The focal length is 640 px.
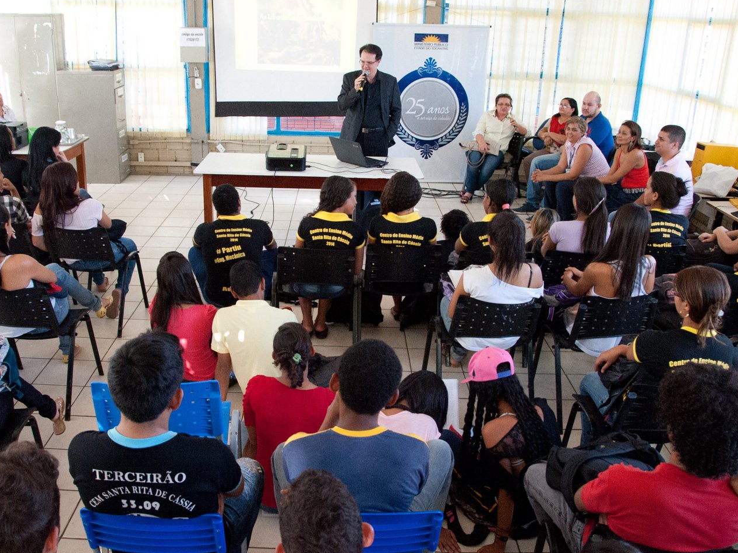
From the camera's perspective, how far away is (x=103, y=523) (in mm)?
1701

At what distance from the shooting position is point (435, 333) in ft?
11.7

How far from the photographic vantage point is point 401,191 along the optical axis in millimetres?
3779

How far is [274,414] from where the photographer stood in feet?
7.59

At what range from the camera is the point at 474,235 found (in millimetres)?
3795

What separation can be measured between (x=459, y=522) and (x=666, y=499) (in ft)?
3.69

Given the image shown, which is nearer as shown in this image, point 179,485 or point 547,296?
point 179,485

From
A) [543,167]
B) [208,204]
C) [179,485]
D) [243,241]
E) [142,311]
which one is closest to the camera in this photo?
[179,485]

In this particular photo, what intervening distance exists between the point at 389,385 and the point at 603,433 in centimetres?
132

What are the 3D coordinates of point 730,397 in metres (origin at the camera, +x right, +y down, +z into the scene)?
(0.93, 0.31, 1.71)

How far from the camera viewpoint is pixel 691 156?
648 centimetres

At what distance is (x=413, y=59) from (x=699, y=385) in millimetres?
6003

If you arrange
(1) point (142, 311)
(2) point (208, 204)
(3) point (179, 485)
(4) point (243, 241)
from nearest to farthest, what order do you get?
1. (3) point (179, 485)
2. (4) point (243, 241)
3. (1) point (142, 311)
4. (2) point (208, 204)

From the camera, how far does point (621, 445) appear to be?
2114mm

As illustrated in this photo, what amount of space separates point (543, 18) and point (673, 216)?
4.34m

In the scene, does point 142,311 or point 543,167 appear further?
point 543,167

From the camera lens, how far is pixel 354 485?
5.85 feet

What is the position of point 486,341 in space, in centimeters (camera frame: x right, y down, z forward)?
(59, 33, 327)

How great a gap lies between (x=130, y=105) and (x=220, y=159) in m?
2.76

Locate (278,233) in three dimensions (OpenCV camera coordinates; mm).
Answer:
(-845, -402, 5935)

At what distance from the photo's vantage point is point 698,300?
8.37 ft

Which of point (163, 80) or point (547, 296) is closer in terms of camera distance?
point (547, 296)

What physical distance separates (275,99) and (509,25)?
2893 millimetres
